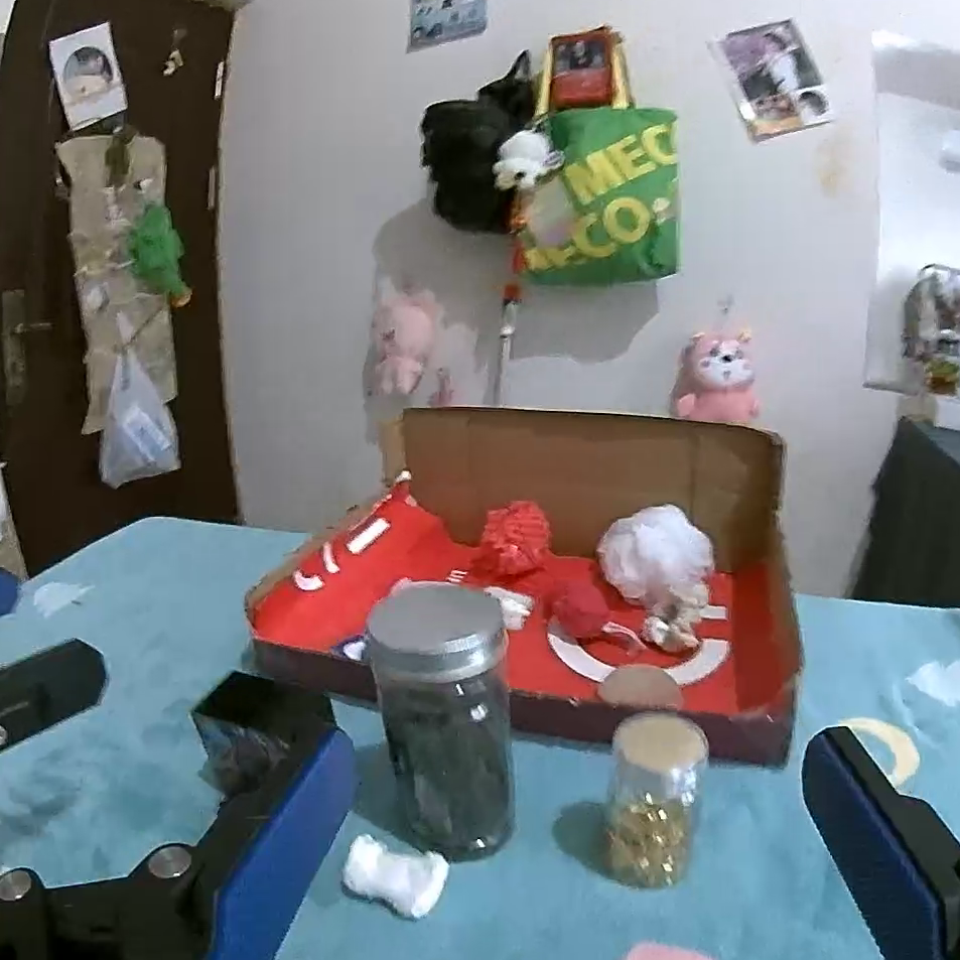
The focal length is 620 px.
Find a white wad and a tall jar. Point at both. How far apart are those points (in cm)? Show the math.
White wad: at (394, 874), depth ≈ 24.6 cm
Tall jar: at (439, 721), depth ≈ 23.7 cm
Gap across the image ≈ 8.2 cm
Depth gap = 24.6 - 23.7 = 0.9 cm
Distance = √(gap across the image² + depth gap²) = √(8.2² + 0.9²) = 8.2 cm
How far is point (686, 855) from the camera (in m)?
0.265
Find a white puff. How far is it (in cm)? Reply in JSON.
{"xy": [655, 548], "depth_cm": 48.6}
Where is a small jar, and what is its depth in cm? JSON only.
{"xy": [655, 798], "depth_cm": 23.9}
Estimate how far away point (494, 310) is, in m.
1.376
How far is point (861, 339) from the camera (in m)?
1.210
